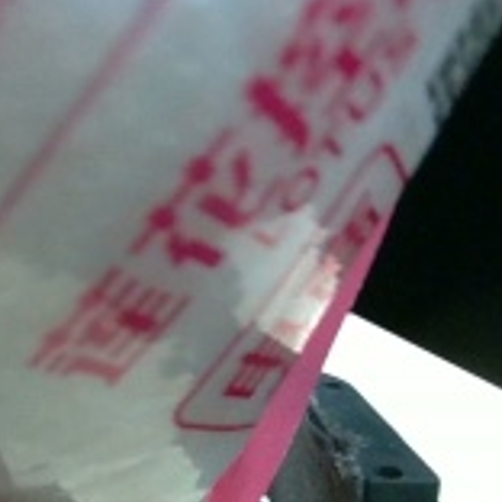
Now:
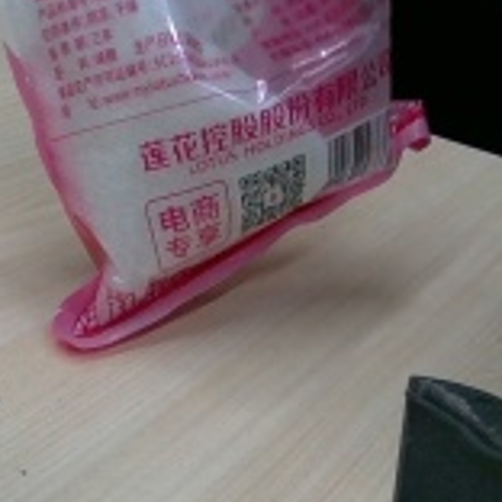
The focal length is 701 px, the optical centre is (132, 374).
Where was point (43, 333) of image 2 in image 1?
out of view
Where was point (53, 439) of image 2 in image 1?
out of view
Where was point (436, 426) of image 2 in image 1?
on the gripper
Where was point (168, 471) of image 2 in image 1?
out of view
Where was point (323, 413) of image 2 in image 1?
out of view
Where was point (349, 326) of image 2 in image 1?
out of view
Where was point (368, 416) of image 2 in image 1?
out of view
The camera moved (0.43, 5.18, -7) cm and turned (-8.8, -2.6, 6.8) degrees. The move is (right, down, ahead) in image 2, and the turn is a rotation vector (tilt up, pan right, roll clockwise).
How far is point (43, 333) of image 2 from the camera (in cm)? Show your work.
Same point in image 1: out of view, so can't triangulate
Depth by eye ≈ 22.6 cm
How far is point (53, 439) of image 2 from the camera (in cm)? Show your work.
Same point in image 1: out of view, so can't triangulate
Depth by eye ≈ 19.0 cm
